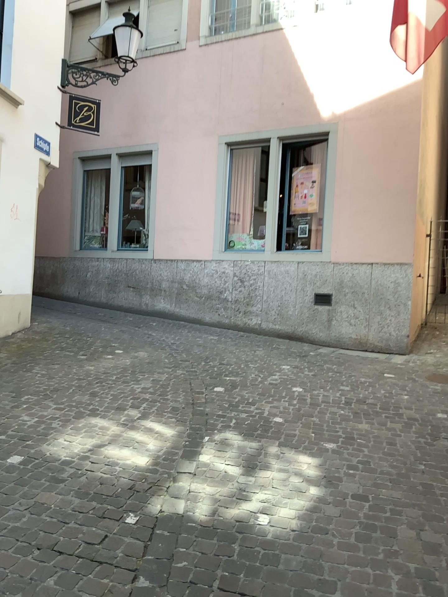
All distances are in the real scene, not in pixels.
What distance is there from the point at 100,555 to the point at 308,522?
1010mm

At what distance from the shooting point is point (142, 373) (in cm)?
498

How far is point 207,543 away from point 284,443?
1319 mm

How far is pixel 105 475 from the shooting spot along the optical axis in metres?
2.86

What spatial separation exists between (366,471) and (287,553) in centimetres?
106

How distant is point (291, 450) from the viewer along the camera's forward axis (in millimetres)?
3369

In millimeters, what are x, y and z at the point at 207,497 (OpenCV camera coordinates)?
(-94, 1088, 2689)

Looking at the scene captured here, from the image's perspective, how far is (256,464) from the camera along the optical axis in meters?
3.13

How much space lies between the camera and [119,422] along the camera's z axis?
3.70m

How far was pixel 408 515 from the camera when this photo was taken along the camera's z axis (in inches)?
101

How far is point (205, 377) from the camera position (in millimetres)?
4984

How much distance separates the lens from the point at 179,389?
458 centimetres

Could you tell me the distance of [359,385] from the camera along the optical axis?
16.3ft

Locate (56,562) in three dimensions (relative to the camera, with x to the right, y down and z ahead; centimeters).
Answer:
(-71, 112, 208)

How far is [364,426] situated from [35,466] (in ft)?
7.86

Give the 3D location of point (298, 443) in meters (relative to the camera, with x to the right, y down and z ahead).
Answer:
(0.52, 1.04, 3.50)
